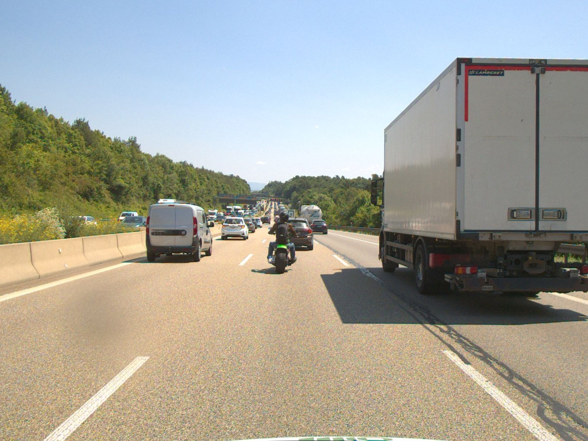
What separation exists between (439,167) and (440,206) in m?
0.69

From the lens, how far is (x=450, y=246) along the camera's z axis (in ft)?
36.9

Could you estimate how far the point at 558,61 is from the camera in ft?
27.1

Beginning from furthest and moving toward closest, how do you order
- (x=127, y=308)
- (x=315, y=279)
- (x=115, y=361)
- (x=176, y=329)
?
(x=315, y=279) → (x=127, y=308) → (x=176, y=329) → (x=115, y=361)

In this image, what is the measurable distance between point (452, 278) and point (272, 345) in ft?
16.9

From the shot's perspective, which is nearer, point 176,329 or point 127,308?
point 176,329

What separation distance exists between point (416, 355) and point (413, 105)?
282 inches

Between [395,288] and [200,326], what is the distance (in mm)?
5823

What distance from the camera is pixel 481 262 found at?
362 inches

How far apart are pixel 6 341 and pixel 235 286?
239 inches

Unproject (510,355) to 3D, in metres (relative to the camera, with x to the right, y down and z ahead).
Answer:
(2.47, 1.46, 6.69)

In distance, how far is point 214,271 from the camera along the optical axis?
55.1 feet

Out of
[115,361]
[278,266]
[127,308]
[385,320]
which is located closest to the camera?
[115,361]

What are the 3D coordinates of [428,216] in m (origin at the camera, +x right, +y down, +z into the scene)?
(2.61, -0.07, 11.40)

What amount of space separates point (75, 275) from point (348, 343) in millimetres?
10189

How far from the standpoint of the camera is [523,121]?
348 inches

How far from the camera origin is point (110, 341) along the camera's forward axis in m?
7.35

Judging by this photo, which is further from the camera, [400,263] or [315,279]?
[400,263]

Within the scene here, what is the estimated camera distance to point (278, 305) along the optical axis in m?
10.3

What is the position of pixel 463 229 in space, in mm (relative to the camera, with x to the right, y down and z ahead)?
(2605, 137, 9048)

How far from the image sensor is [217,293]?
1195 cm

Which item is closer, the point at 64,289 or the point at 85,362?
the point at 85,362

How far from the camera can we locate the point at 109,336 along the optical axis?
764 cm
